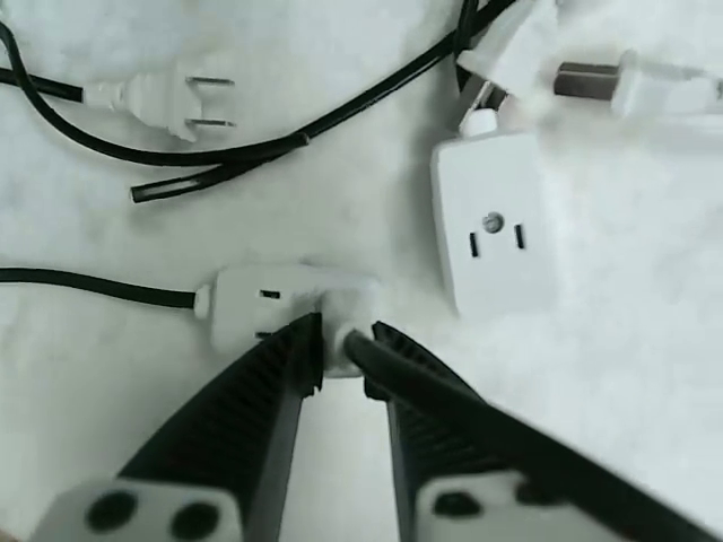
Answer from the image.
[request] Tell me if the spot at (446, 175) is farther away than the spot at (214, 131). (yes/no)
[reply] no
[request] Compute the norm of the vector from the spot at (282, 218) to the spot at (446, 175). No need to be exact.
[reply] about 6 cm
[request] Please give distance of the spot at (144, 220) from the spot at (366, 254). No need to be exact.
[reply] about 8 cm
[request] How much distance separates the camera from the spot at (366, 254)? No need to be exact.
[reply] about 16 cm
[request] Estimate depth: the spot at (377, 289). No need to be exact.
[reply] about 16 cm
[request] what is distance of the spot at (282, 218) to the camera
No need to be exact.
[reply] about 16 cm
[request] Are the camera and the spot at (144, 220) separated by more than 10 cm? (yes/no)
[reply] yes
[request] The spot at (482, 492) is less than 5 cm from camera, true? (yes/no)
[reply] no
